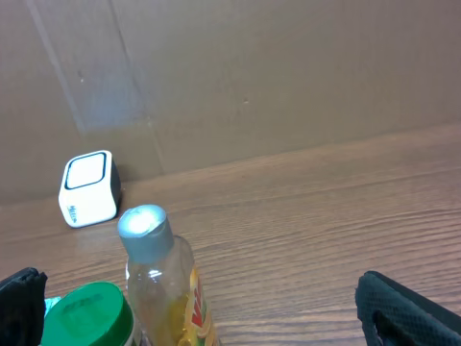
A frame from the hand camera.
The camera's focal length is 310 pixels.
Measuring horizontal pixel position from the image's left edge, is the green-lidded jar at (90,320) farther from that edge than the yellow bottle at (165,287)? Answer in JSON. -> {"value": "no"}
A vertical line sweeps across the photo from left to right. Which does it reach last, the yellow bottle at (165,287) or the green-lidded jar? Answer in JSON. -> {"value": "the yellow bottle"}
